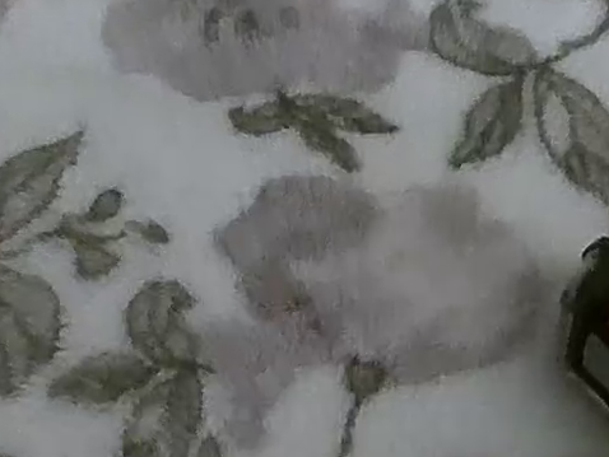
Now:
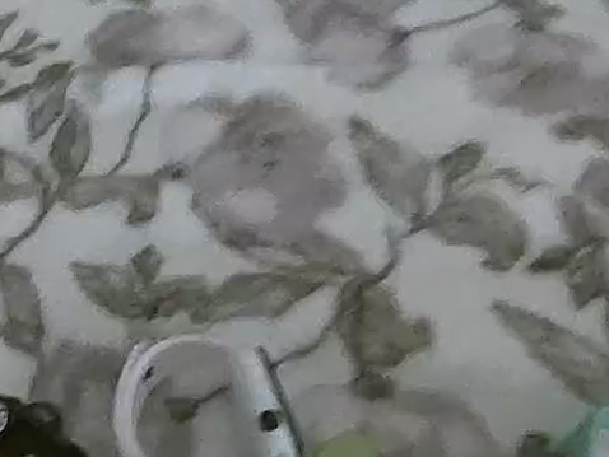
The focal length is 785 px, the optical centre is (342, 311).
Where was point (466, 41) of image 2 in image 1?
out of view
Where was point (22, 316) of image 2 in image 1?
[594, 148]
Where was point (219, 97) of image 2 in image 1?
out of view
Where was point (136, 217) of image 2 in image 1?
out of view
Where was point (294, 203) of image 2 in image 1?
out of view
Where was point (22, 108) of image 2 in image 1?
out of view
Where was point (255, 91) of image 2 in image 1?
out of view
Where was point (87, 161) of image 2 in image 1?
out of view
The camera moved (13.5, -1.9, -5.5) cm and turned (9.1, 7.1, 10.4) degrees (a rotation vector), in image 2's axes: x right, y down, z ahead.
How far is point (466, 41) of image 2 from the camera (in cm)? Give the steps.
In image 1: out of view, so can't triangulate
Depth by eye ≈ 31.8 cm
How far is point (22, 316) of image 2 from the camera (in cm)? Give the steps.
In image 1: (594, 148)
Lens distortion: too large to triangulate
Depth by eye ≈ 24.0 cm
